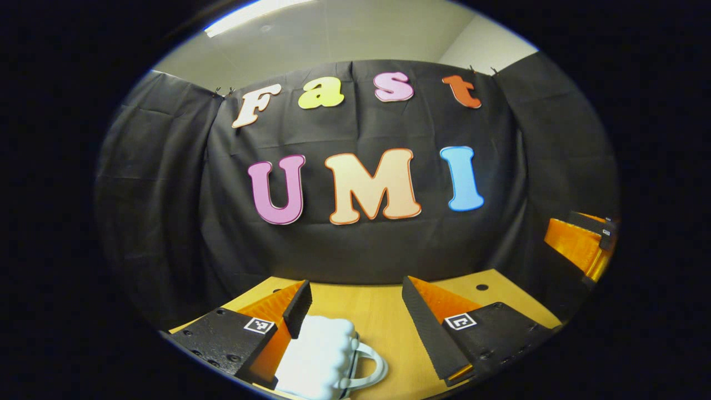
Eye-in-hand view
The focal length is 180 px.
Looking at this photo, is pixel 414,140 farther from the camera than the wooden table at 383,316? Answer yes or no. Yes
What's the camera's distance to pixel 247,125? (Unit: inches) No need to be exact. Around 29 inches
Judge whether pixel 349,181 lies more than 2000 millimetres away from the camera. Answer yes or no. No
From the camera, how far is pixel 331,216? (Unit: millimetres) Around 703 millimetres
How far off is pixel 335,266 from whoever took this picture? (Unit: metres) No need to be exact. Around 0.72 metres
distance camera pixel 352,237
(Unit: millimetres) Around 697 millimetres
